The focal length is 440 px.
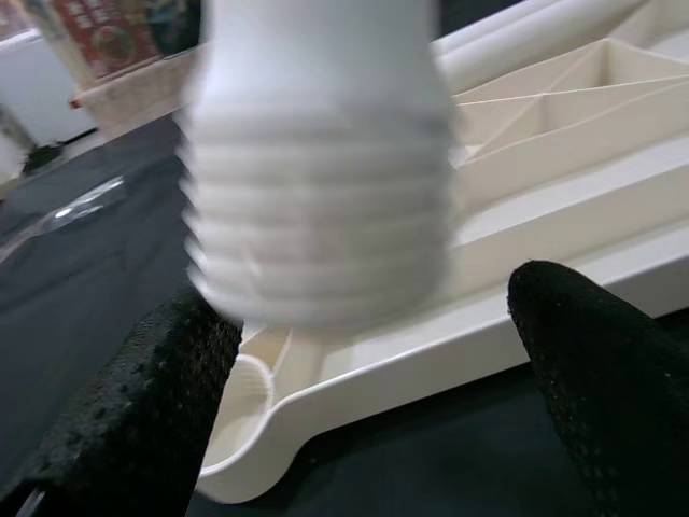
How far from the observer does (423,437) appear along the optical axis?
0.185m

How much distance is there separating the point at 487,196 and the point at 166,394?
242mm

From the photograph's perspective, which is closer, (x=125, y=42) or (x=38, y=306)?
(x=38, y=306)

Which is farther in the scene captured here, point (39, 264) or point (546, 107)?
point (39, 264)

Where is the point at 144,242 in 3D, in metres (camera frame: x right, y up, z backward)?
(-0.187, 0.013, -0.392)

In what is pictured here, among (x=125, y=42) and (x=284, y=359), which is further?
(x=125, y=42)

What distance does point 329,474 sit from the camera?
187 millimetres

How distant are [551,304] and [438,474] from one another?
0.119 meters

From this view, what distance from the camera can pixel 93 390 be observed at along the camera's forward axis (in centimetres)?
6.0

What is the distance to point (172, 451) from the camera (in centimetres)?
6.6

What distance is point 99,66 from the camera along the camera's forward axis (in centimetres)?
105.7

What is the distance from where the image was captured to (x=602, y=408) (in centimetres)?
6.8

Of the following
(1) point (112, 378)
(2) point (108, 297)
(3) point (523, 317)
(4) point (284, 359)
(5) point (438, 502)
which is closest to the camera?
(1) point (112, 378)

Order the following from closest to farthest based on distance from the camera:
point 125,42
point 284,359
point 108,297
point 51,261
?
point 284,359
point 108,297
point 51,261
point 125,42

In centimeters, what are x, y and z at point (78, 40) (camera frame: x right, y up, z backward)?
(-64.1, 50.6, -101.4)

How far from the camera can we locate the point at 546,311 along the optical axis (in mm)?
84

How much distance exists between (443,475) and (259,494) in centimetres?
7.6

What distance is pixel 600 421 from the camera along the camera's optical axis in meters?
0.068

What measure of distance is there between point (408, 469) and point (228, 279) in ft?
0.442

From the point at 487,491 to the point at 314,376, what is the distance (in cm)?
8.8

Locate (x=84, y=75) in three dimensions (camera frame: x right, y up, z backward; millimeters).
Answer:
(-652, 441, -1056)

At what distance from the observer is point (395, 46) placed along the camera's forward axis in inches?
3.12

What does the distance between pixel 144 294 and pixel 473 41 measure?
1.106 feet
